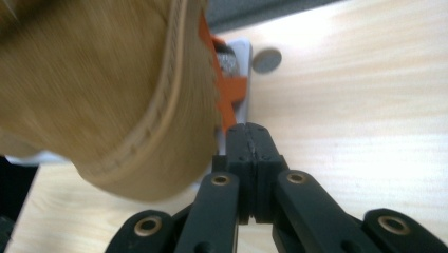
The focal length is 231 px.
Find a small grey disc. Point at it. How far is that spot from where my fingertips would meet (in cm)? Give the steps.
Where the fingertips would meet: pixel (241, 139), depth ≈ 11.2 cm
Small grey disc: pixel (264, 59), depth ≈ 36.3 cm
Ahead = object depth - fingertip depth = 36.3 - 11.2 = 25.1 cm
Right of the fingertips ≈ 5.6 cm
Down from the fingertips ≈ -11.3 cm
Distance = √(ahead² + right² + down²) = √(25.1² + 5.6² + (-11.3)²) = 28.1 cm
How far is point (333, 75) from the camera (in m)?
0.306
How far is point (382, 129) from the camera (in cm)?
26.1
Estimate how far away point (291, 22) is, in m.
0.363
